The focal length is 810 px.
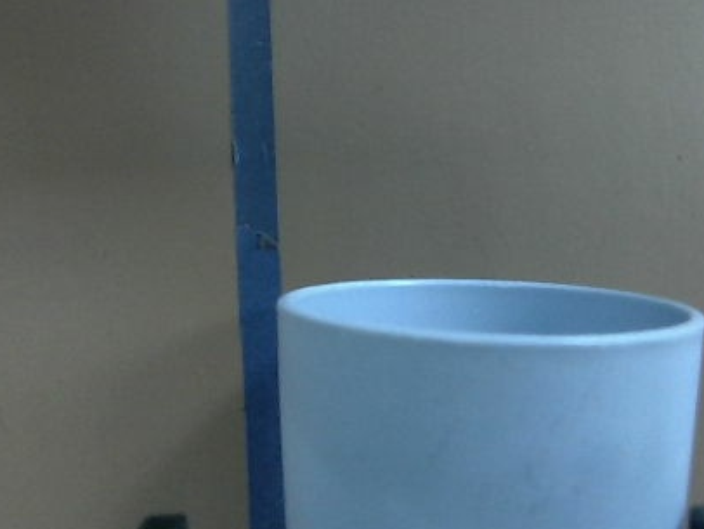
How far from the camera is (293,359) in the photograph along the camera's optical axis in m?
0.15

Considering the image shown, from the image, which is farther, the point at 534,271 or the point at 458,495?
the point at 534,271

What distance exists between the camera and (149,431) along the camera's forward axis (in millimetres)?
186

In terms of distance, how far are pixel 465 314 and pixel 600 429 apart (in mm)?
59

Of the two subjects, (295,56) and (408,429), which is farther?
(295,56)

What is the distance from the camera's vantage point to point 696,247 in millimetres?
202

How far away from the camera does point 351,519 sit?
134mm

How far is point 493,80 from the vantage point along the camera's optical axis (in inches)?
7.70

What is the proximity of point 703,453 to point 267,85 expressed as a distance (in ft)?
0.46

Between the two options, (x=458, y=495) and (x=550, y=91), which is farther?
(x=550, y=91)

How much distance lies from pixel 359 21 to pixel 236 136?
41 mm

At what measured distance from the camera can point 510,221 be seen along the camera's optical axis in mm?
196

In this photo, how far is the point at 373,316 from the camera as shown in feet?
0.61

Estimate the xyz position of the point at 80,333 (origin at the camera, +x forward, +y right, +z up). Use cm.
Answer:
(18.4, -6.1, -1.6)

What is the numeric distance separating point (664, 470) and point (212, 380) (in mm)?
99

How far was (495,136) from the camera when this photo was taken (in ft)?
0.64

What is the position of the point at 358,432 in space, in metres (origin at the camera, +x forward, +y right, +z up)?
(0.132, 0.001, -0.027)

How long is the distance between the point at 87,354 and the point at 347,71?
0.09m

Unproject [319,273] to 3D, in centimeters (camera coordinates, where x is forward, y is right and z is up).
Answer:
(19.1, -0.8, -0.2)

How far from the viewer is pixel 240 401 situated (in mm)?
188

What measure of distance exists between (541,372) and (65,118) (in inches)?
4.79
